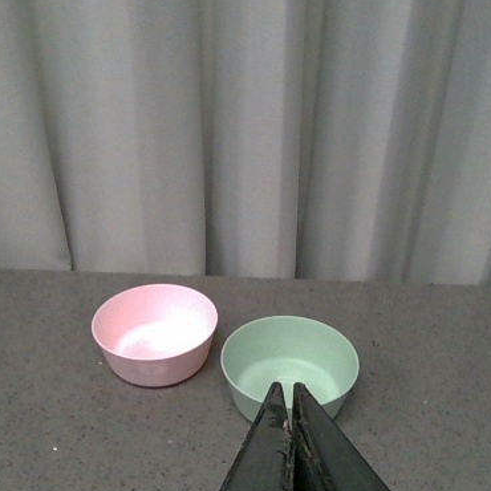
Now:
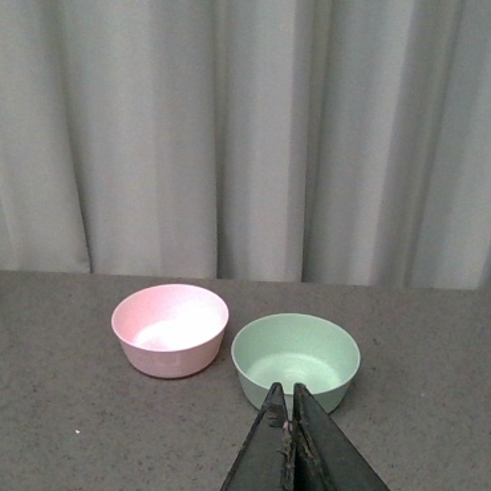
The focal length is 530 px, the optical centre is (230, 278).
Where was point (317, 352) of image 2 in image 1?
[313, 357]
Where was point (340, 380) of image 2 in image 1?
[338, 387]
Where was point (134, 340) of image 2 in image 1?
[116, 347]
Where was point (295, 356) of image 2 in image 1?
[289, 361]
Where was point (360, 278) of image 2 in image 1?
[357, 272]
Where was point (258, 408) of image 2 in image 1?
[251, 415]
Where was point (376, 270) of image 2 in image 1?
[373, 264]
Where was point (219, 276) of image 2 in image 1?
[208, 272]
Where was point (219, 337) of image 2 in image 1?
[208, 342]
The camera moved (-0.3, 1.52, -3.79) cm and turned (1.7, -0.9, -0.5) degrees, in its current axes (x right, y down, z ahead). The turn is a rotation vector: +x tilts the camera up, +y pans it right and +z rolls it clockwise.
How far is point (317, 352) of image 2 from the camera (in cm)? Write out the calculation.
Same point in image 1: (313, 357)
Lens distortion: small
With the camera's turn undone = (313, 357) rotated by (-1.7, 0.9, 0.5) degrees = (321, 374)
Shift in y = 374 − 352 = 22 px
Pixels from centre = 374 − 278 = 96 px
Depth = (focal length × move down − pixels from centre × move ahead) ÷ shift = (530 × 1.52 − 96 × (-3.79)) ÷ 22 = (805.6 − (-363.84)) ÷ 22 = 1169.44 ÷ 22 = 53.2 cm
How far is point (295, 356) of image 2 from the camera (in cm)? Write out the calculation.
Same point in image 1: (289, 361)
Lens distortion: small
With the camera's turn undone = (289, 361) rotated by (-1.7, 0.9, 0.5) degrees = (297, 378)
Shift in y = 378 − 356 = 22 px
Pixels from centre = 378 − 278 = 100 px
Depth = (focal length × move down − pixels from centre × move ahead) ÷ shift = (530 × 1.52 − 100 × (-3.79)) ÷ 22 = (805.6 − (-379)) ÷ 22 = 1184.6 ÷ 22 = 53.8 cm
